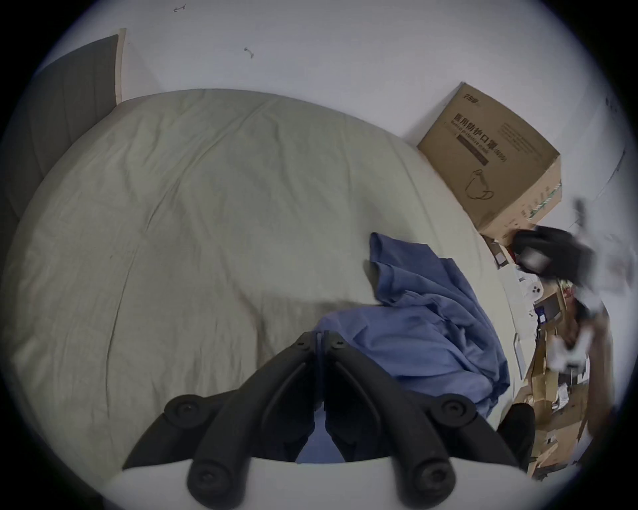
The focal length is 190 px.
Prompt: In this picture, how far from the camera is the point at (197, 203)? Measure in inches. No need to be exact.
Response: 8 in.

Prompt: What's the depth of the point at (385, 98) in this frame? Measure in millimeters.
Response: 621 mm.

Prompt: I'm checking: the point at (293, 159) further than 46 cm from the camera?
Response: No.

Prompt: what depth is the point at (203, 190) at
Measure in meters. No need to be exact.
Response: 0.22 m.

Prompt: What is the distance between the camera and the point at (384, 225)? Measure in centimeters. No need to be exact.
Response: 31 cm.

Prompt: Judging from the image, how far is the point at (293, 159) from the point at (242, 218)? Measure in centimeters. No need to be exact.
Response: 17 cm.

